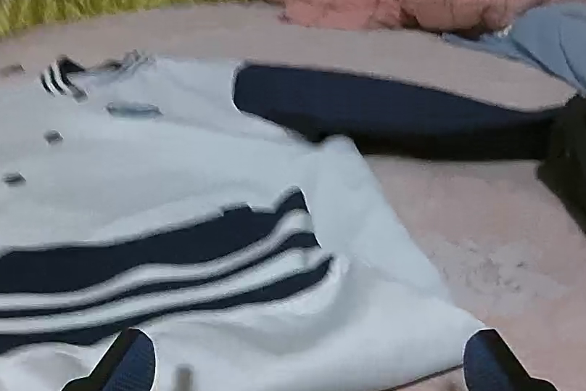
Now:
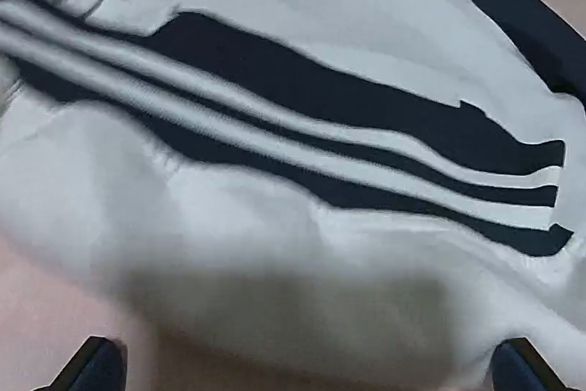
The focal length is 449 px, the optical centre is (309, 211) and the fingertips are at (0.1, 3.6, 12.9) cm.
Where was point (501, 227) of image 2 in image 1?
[251, 292]
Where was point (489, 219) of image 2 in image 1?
[237, 291]
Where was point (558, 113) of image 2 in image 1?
[317, 161]
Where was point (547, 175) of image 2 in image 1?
[284, 225]
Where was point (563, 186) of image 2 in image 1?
[322, 221]
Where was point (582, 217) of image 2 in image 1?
[354, 233]
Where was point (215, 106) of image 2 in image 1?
[25, 312]
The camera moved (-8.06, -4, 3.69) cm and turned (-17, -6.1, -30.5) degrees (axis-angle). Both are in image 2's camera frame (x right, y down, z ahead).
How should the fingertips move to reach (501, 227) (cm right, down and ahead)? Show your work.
Match in image 1: (251, 292)
Lens distortion: significant, but it mostly cancels in the depth
Corrected for the turn = (251, 292) rotated by (17, 6.1, 30.5) degrees = (299, 136)
Parallax in x = 299 - 501 = -202 px
Pixels from centre = 299 - 309 = -10 px
Depth = (focal length * move right - pixels from centre * move ahead) / parallax = (449 * (-8.06) - (-10) * 3.69) / (-202) = (-3618.94 - (-36.9)) / (-202) = -3582.04 / (-202) = 17.7 cm
Right of the camera ~ 8.1 cm
Down from the camera ~ 0.7 cm
Offset = (right, down, depth) - fingertips = (8.1, 0.7, 17.7) - (0.1, 3.6, 12.9) = (8.0, -2.9, 4.8) cm
If I closed now, would that point be between the fingertips? no
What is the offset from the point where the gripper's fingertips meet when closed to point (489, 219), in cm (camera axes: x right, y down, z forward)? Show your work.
Match in image 1: (237, 291)
Lens distortion: small
Corrected for the turn = (237, 291) rotated by (17, 6.1, 30.5) degrees = (288, 128)
Parallax in x = 288 - 489 = -201 px
Pixels from centre = 288 - 309 = -21 px
Depth = (focal length * move right - pixels from centre * move ahead) / parallax = (449 * (-8.06) - (-21) * 3.69) / (-201) = (-3618.94 - (-77.49)) / (-201) = -3541.45 / (-201) = 17.6 cm
Right of the camera ~ 7.5 cm
Down from the camera ~ 0.3 cm
Offset = (right, down, depth) - fingertips = (7.5, 0.3, 17.6) - (0.1, 3.6, 12.9) = (7.4, -3.3, 4.7) cm
If I closed now, would that point be between the fingertips? no
